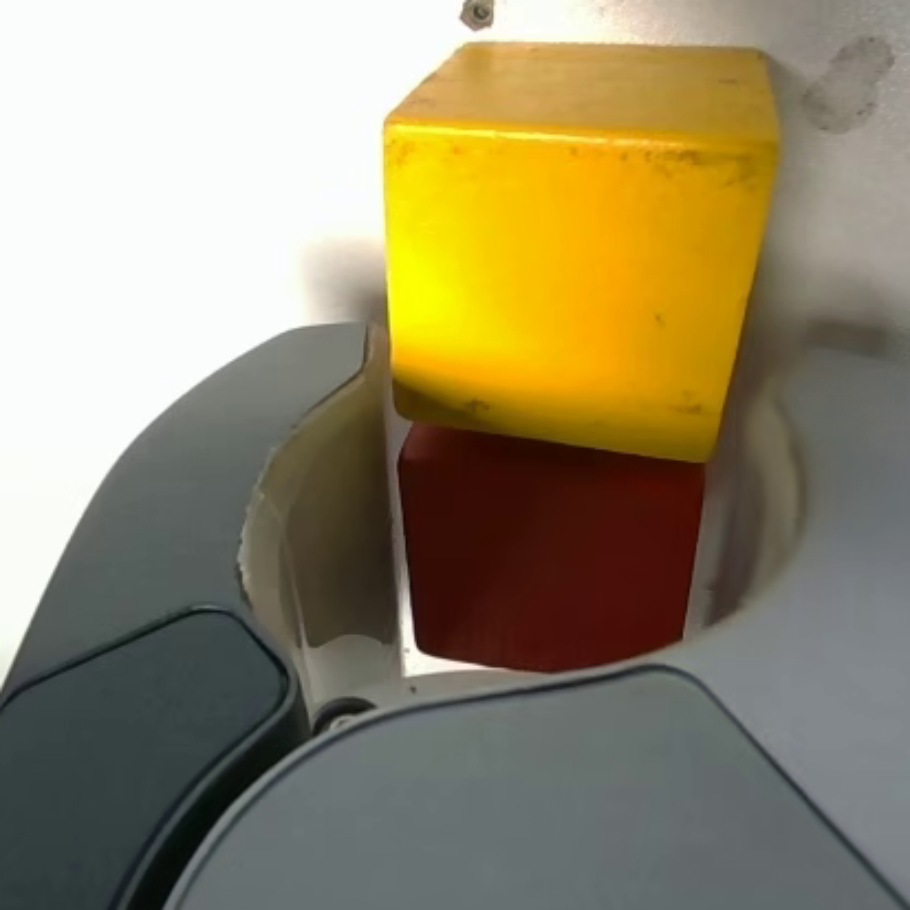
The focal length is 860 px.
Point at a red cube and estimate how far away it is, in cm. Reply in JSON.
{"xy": [554, 549], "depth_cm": 11.5}
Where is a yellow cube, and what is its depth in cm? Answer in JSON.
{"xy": [585, 236], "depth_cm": 9.3}
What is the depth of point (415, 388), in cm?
11.1
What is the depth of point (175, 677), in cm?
7.0
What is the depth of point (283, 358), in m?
0.111
